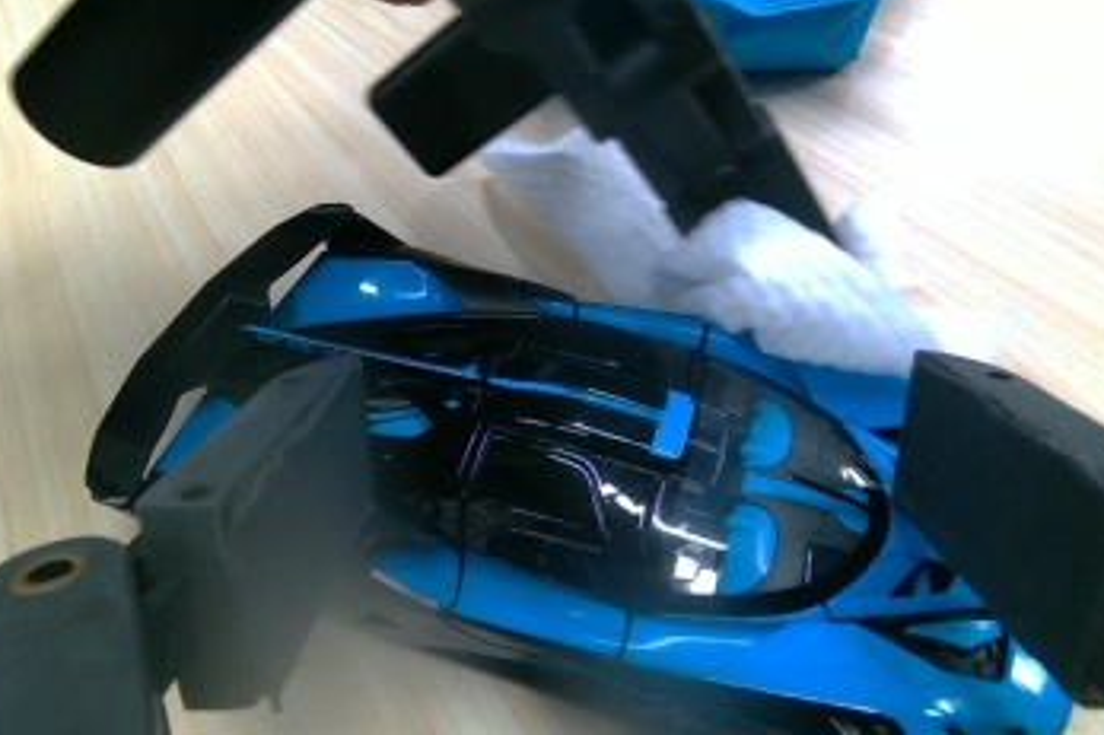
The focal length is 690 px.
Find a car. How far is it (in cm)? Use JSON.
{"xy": [634, 523], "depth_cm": 9.2}
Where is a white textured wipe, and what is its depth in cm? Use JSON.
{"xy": [755, 275], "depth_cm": 10.2}
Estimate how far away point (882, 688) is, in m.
0.08
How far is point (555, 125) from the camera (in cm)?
21.3
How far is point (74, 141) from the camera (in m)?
0.12
